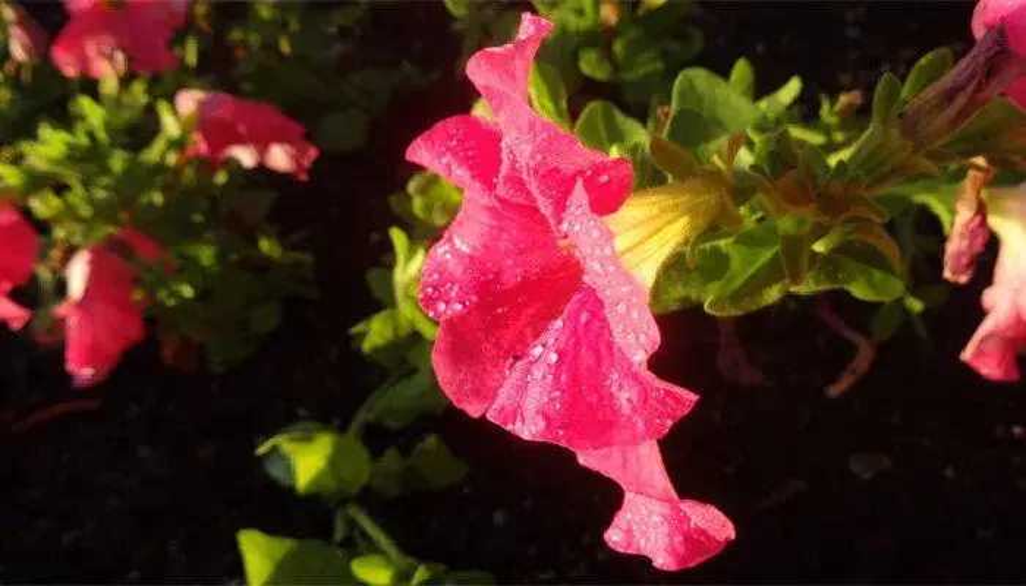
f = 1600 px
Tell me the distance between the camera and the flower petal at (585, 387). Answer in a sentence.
Looking through the camera, the flower petal at (585, 387) is about 18.2 cm away.
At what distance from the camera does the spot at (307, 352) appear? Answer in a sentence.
Seen from the camera, the spot at (307, 352) lies at a depth of 31.3 cm.
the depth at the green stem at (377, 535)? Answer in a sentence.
The camera is separated from the green stem at (377, 535) by 25.7 cm.
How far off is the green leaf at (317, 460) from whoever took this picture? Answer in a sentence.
The green leaf at (317, 460) appears at a camera distance of 25.3 cm.
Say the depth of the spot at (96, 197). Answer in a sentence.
The distance between the camera and the spot at (96, 197) comes out to 27.5 cm.
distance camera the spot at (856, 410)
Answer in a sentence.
Seen from the camera, the spot at (856, 410) lies at a depth of 28.7 cm.
